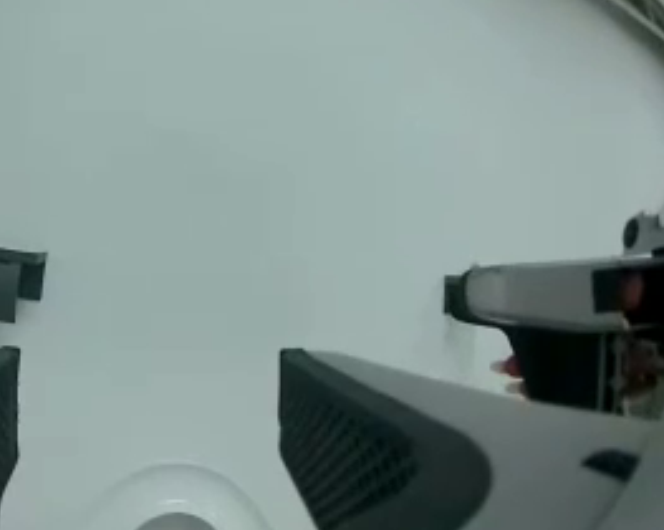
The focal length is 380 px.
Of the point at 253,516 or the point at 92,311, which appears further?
the point at 92,311

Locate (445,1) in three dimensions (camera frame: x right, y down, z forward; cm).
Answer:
(45.6, -83.8, 118.8)

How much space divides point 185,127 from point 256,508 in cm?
69.5

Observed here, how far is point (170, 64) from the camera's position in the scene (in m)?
0.69

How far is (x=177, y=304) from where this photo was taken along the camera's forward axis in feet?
2.37

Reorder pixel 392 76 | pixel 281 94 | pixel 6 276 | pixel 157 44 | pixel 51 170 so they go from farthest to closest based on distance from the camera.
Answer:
pixel 392 76
pixel 281 94
pixel 157 44
pixel 51 170
pixel 6 276

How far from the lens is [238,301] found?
0.79m

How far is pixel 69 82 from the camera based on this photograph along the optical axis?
57.6cm

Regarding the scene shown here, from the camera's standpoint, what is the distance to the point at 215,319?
767mm

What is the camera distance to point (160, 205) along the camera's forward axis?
0.69 m

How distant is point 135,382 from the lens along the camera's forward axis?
68.4 centimetres

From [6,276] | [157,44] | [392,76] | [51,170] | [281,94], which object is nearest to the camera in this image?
[6,276]

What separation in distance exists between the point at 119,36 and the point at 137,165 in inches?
12.04

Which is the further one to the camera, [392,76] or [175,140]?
[392,76]

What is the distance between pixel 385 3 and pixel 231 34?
53.5cm

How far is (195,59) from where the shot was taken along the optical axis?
72.6cm

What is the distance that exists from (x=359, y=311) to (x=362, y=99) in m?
0.52

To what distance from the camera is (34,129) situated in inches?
21.41

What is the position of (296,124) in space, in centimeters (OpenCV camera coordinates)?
(-6.7, -31.8, 86.1)

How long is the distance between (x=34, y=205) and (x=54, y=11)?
45.5cm

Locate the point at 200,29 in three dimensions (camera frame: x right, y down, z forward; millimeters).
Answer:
(-261, -537, 731)

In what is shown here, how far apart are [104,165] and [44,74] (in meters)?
0.24
